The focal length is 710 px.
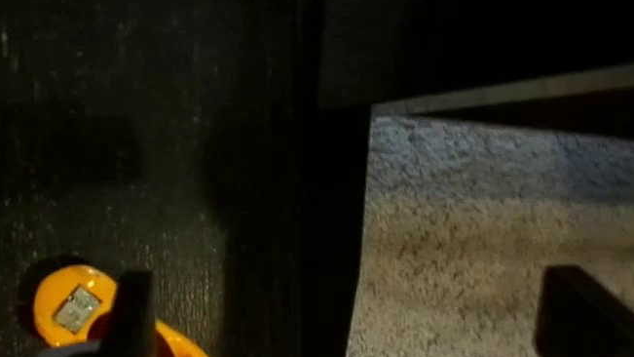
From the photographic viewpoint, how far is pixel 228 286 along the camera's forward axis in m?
0.272

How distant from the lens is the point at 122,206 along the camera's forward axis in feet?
0.825

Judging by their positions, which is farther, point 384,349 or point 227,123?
point 384,349

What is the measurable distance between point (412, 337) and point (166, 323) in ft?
1.871

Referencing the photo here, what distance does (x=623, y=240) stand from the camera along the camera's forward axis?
0.943m

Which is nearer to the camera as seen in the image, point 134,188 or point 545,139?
point 134,188

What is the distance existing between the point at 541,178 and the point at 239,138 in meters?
0.671

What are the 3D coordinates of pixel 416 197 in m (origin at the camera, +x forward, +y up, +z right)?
(0.796, -0.021, 0.105)

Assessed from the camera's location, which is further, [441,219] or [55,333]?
[441,219]

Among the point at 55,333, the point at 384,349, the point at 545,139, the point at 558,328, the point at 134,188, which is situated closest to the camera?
the point at 558,328

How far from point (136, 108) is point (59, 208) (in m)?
0.045

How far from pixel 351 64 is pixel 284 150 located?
26.2 centimetres

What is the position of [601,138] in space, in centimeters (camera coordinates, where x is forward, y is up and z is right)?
(92.2, 4.6, 33.6)

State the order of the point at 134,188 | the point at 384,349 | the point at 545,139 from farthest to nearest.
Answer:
the point at 545,139 → the point at 384,349 → the point at 134,188

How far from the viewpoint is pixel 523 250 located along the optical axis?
34.14 inches

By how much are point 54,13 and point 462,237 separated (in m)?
0.648

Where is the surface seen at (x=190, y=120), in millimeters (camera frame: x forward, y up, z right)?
(263, 22, -47)

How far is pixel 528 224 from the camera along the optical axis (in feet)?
2.855

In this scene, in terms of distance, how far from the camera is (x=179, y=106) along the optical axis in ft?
0.856

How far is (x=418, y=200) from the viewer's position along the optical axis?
0.797 metres

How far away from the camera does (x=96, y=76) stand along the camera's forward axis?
247mm

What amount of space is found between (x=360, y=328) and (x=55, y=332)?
1.840 ft

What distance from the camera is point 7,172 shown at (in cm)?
23.3
